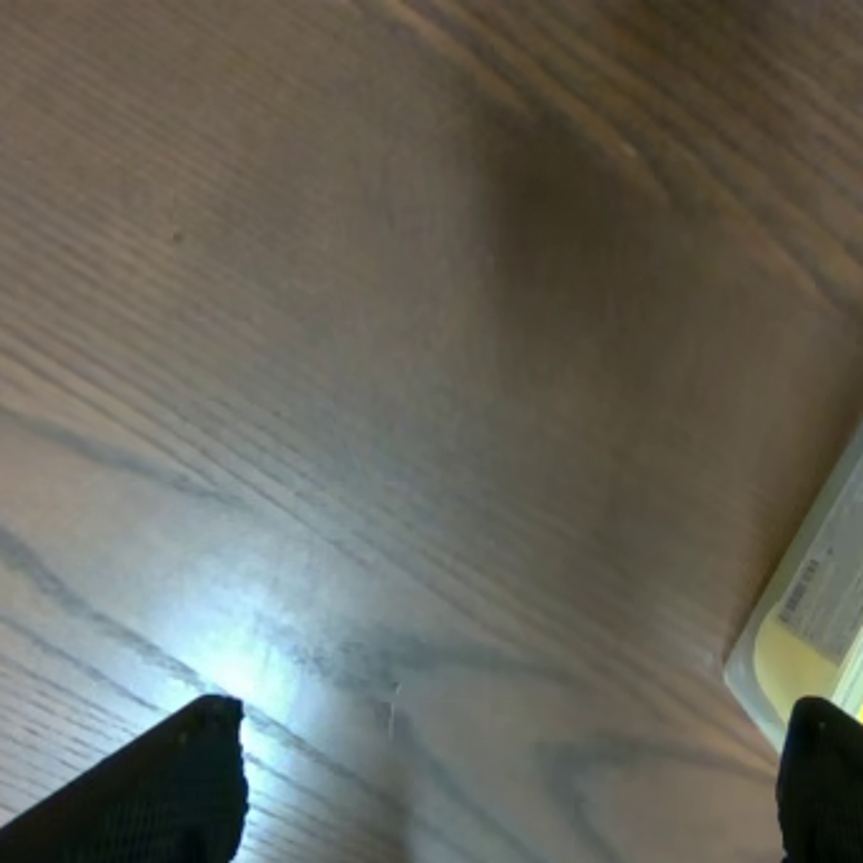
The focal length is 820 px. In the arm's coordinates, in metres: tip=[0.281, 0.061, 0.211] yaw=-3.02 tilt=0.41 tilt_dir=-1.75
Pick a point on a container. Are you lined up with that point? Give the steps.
Container: at (859, 565)
Going straight down, the gripper lands at: (425, 500)
Error right in the image ≈ 0.141 m
Error up in the image ≈ -0.014 m
Image right, in the arm's axes = (cos(yaw), sin(yaw)) = (cos(-3.02), sin(-3.02)) = (-0.993, -0.121)
Image up, in the arm's axes = (-sin(yaw), cos(yaw)) = (0.121, -0.993)
Move = error right × image right + error up × image up = 0.141 × (-0.993, -0.121) + (-0.014) × (0.121, -0.993) = (-0.142, -0.003) m
Goal = tip + move = (0.281, 0.061) + (-0.142, -0.003) = (0.139, 0.058) m
Length of the move = √((-0.142)² + (-0.003)²) = 0.142 m
Lined up (within 0.02 m)? 0.142 ≥ 0.02, so no
